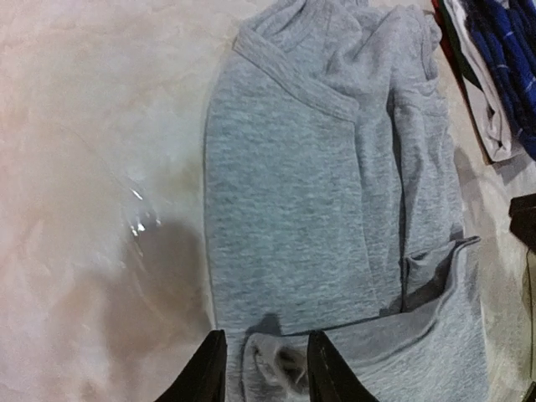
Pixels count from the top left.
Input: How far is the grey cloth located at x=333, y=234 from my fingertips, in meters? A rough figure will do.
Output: 0.08
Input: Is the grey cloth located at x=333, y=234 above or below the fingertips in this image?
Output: above
